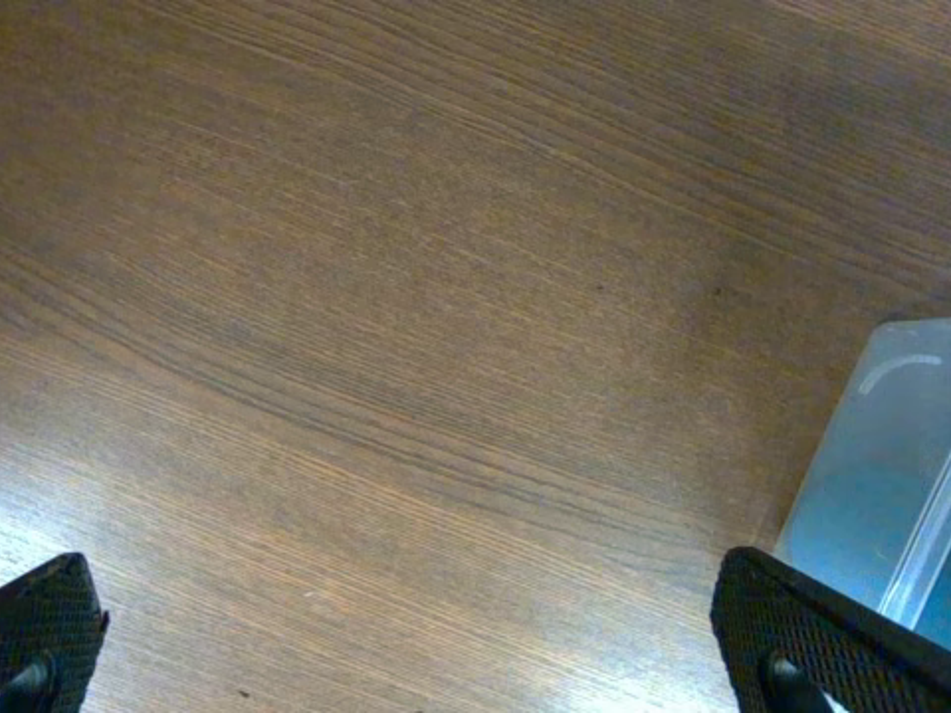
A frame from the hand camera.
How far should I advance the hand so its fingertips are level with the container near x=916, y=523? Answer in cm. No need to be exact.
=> 9 centimeters.
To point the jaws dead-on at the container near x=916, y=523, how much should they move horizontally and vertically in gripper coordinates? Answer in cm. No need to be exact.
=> 17 centimeters to the right, then 7 centimeters down.
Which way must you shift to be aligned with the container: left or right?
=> Right.
